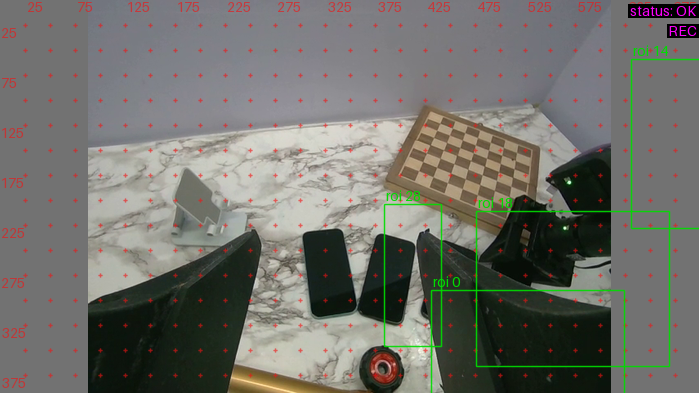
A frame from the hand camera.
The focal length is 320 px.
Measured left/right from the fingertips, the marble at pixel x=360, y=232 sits 0.022 meters right.
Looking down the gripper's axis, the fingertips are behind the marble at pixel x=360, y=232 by 0.241 meters.
